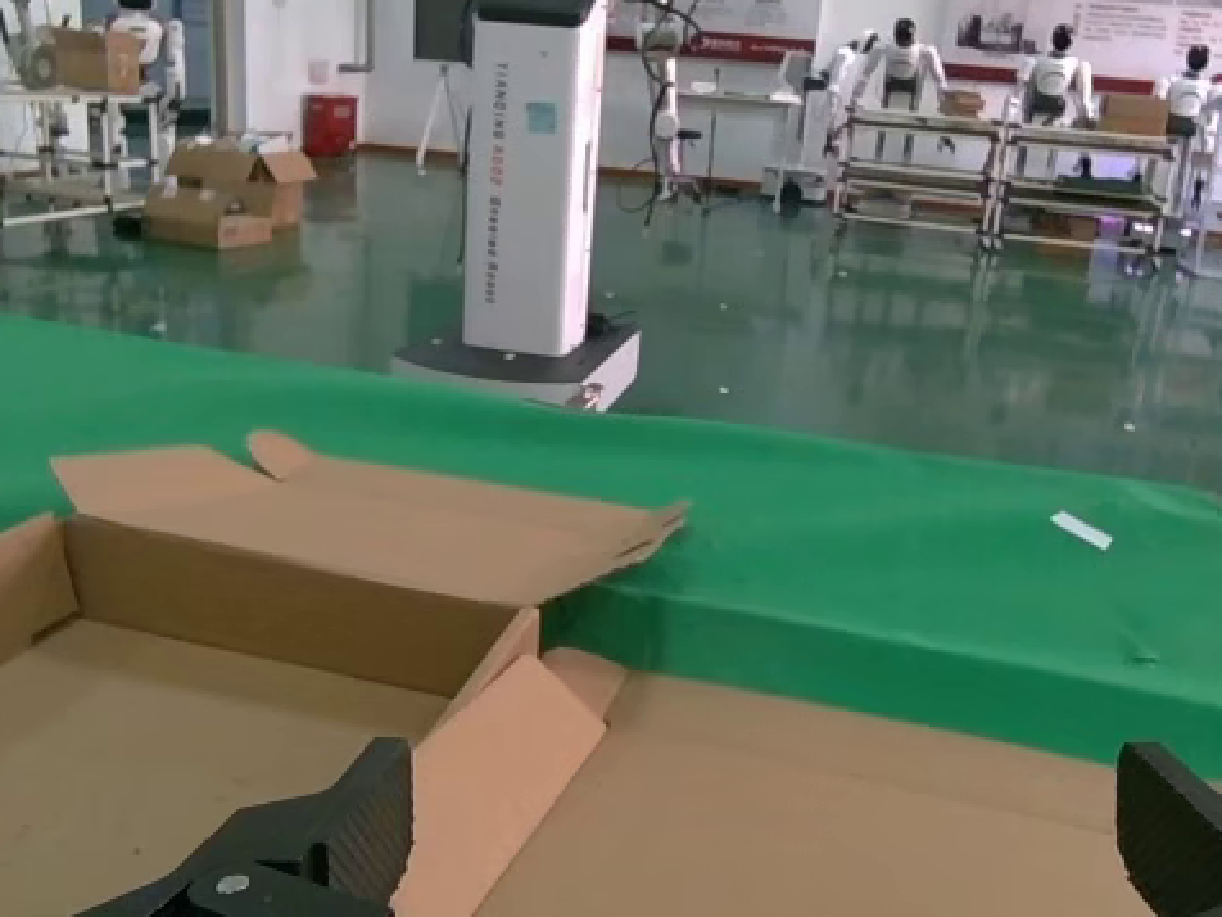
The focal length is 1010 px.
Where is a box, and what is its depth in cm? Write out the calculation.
Location: (1135, 116)
Opposite edges: (1103, 112), (1167, 118)
Span in the image = √((1167 − 1103)² + (118 − 112)²) = 64 px
Actual span ≈ 34.4 cm
Depth = focal length × actual span / span in the image = 1010 × 34.4 / 64 = 542.9 cm
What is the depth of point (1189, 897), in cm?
12.7
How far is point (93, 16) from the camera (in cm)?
528.6
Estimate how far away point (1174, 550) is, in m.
0.644
